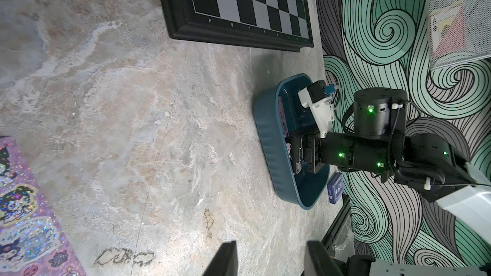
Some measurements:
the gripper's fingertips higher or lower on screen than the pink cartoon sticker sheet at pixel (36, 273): higher
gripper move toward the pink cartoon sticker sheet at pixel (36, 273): left by 19.5 cm; down by 8.2 cm; forward by 3.8 cm
